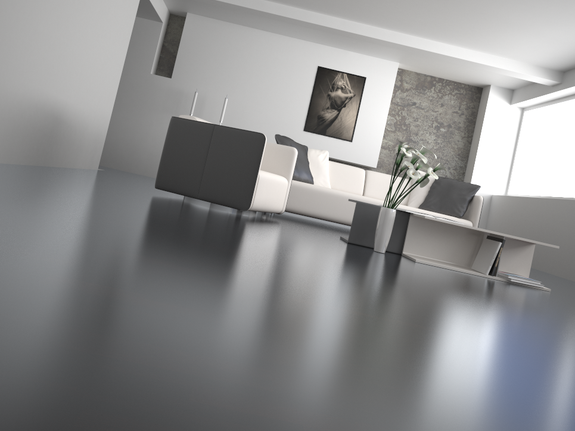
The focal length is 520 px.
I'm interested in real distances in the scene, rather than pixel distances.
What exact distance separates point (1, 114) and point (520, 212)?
6.16m

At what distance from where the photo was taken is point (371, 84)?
7724 mm

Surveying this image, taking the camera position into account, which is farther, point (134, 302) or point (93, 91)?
point (93, 91)

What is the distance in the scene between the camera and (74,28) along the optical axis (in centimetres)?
447

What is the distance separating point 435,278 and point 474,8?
11.7 feet

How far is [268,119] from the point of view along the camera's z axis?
25.2 ft

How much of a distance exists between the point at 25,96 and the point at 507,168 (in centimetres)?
667

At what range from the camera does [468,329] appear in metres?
1.63

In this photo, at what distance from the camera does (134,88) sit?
7518 millimetres

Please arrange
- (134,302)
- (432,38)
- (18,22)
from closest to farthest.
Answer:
(134,302)
(18,22)
(432,38)

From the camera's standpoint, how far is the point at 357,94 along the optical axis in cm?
771

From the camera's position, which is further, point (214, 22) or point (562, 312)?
point (214, 22)

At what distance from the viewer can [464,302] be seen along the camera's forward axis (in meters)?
2.20

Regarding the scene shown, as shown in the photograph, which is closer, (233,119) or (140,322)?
(140,322)

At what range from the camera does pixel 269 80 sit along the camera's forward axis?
7630 millimetres

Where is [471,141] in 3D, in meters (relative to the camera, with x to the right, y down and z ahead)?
(2.87, -1.16, 8.15)

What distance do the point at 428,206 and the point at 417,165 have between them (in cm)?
220

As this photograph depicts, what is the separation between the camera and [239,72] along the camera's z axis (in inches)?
299

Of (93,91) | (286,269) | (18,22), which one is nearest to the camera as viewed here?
(286,269)

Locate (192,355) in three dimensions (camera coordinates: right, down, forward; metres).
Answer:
(-0.15, 0.22, 0.87)

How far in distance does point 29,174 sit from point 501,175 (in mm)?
6671

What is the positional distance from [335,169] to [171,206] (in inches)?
111

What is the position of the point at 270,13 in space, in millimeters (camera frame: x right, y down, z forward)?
(-207, -2502, 6295)
